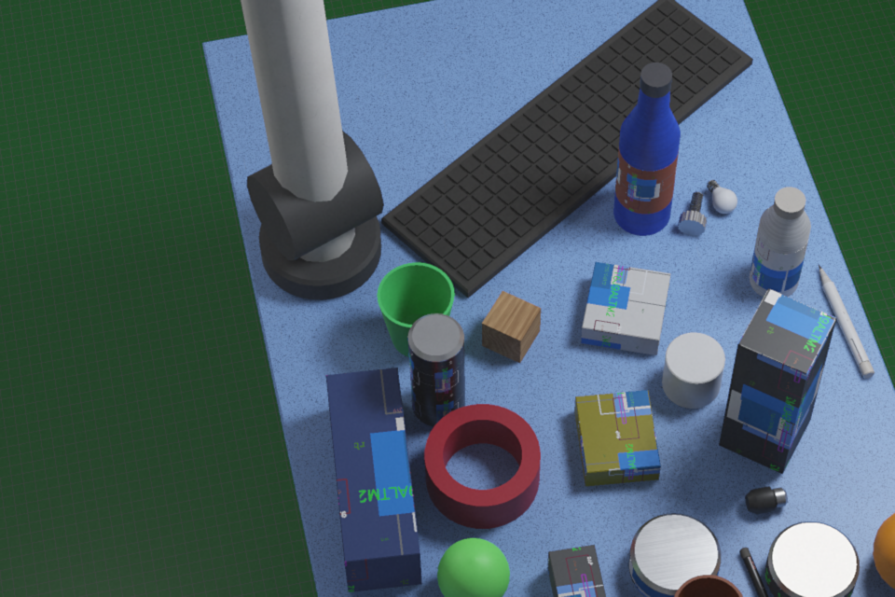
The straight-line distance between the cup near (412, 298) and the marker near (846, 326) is 0.4 meters.
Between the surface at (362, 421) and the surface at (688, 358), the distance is 0.3 meters.
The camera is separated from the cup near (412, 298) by 2.2 meters.
